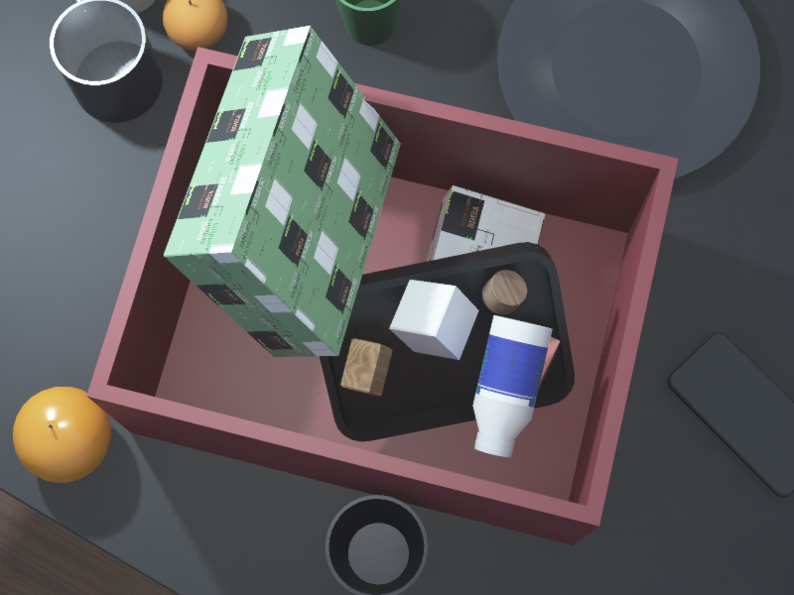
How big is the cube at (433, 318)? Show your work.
Real size ~ 6.1 cm
Opposite edges: (399, 305), (469, 332)
Size in pixels = sqrt((469 - 399)**2 + (332 - 305)**2) = 75 px
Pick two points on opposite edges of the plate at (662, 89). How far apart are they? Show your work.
Real size ~ 23.7 cm
Opposite edges: (502, 89), (757, 89)
Size in pixels = 757 - 502 = 255 px
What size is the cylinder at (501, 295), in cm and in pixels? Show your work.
Real size ~ 3.6 cm
Opposite edges: (489, 308), (519, 277)
Size in pixels = sqrt((519 - 489)**2 + (308 - 277)**2) = 43 px
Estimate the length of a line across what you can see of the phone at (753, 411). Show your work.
Real size ~ 7.0 cm
Opposite edges: (723, 442), (778, 387)
Size in pixels = sqrt((778 - 723)**2 + (442 - 387)**2) = 78 px
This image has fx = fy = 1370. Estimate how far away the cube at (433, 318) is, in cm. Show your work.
Distance from the camera = focal length * real size / size in pixels = 1370 * 6.1 / 75 = 111.4 cm
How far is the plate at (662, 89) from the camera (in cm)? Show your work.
Distance from the camera = focal length * real size / size in pixels = 1370 * 23.7 / 255 = 127.3 cm
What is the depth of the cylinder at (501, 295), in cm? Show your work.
Distance from the camera = focal length * real size / size in pixels = 1370 * 3.6 / 43 = 114.7 cm
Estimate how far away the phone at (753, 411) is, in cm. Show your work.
Distance from the camera = focal length * real size / size in pixels = 1370 * 7.0 / 78 = 122.9 cm
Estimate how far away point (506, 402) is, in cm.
105.1
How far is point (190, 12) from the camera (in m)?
1.255
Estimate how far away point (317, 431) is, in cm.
120.6
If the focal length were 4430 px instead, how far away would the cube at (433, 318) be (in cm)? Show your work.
Distance from the camera = focal length * real size / size in pixels = 4430 * 6.1 / 75 = 360.3 cm
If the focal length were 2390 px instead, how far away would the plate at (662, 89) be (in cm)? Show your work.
Distance from the camera = focal length * real size / size in pixels = 2390 * 23.7 / 255 = 222.1 cm
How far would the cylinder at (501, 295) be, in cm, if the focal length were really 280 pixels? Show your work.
Distance from the camera = focal length * real size / size in pixels = 280 * 3.6 / 43 = 23.4 cm
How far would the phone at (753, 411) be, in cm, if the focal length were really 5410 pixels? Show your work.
Distance from the camera = focal length * real size / size in pixels = 5410 * 7.0 / 78 = 485.5 cm
